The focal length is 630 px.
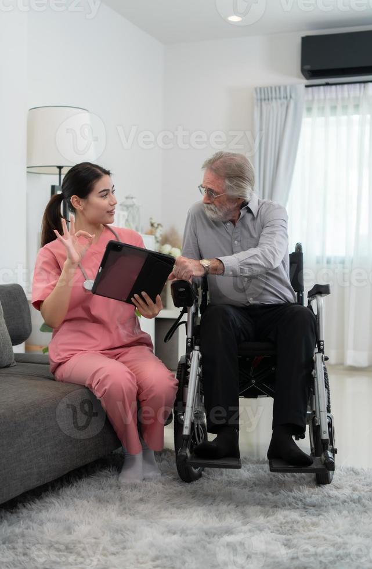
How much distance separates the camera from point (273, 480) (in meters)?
2.11

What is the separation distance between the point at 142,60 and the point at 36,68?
1452 millimetres

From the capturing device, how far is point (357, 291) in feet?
15.7

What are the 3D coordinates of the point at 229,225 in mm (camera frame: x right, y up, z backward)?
(170, 230, -2463)

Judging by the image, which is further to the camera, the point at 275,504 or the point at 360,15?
the point at 360,15

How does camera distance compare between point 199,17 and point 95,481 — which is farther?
point 199,17

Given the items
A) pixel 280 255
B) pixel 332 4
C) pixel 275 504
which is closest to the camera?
pixel 275 504

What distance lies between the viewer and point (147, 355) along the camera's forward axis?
7.52 ft

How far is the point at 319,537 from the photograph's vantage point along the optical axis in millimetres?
1655

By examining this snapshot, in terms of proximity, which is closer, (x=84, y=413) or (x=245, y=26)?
(x=84, y=413)

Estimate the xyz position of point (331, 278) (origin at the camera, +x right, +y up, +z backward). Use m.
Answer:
(1.11, 0.05, -4.83)

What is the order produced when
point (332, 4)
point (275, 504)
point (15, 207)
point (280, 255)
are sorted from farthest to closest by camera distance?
1. point (332, 4)
2. point (15, 207)
3. point (280, 255)
4. point (275, 504)

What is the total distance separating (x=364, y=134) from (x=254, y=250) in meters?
2.88

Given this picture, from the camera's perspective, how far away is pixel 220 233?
2.46 m

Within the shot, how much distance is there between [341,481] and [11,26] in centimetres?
250

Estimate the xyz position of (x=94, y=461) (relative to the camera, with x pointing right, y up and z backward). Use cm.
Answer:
(-34, -66, -235)

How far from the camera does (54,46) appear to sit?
153 inches

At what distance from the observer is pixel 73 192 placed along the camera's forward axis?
233cm

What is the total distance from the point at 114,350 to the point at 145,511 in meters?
0.62

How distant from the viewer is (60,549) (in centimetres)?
159

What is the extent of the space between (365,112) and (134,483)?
11.9 feet

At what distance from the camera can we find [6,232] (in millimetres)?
3047

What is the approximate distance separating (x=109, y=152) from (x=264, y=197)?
127 centimetres
